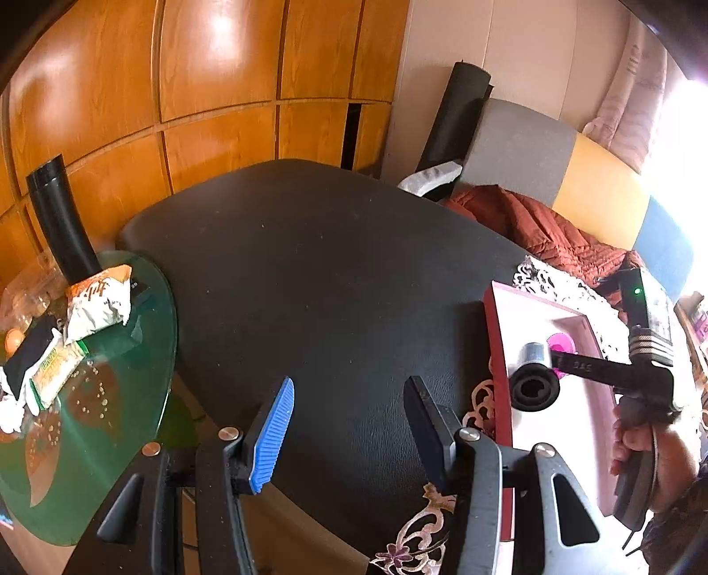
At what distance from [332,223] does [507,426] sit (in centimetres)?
37.2

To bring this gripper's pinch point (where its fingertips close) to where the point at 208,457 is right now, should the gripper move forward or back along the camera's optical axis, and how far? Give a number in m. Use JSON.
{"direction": "back", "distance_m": 0.068}

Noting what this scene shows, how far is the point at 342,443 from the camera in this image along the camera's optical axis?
0.656 feet

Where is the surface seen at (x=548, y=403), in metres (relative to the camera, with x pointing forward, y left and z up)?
(0.202, -0.196, -0.092)

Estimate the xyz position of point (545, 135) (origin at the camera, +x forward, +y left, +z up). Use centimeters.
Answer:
(63.7, -71.9, 63.2)

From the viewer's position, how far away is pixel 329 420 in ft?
0.698

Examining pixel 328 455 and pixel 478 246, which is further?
pixel 478 246

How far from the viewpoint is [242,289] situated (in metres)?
0.308

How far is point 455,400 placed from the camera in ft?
0.766

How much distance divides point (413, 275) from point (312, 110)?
0.809m

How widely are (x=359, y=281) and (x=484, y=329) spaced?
16.6 centimetres

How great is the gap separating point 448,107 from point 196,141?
3.152 feet

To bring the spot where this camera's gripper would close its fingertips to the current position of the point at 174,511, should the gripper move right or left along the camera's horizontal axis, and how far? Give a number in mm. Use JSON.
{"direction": "left", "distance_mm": 49}

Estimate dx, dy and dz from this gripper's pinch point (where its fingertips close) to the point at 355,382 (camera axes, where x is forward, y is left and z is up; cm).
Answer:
(11.0, -0.7, -3.2)

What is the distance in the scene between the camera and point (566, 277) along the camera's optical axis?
0.385m

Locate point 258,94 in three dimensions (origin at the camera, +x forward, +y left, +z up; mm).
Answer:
(577, 260, 623)

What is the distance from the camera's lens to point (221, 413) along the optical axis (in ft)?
0.681

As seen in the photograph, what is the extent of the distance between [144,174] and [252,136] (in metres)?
0.350

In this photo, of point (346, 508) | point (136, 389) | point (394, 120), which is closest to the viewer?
point (346, 508)

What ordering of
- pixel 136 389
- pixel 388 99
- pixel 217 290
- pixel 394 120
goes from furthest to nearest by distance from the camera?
pixel 394 120
pixel 388 99
pixel 217 290
pixel 136 389

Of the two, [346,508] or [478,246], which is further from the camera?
[478,246]

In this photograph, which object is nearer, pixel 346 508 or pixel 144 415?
pixel 346 508

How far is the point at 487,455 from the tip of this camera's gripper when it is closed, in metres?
0.079

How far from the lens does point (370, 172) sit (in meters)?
1.266

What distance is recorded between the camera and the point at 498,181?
821 millimetres

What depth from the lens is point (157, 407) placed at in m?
0.202

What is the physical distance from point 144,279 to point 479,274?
49.3cm
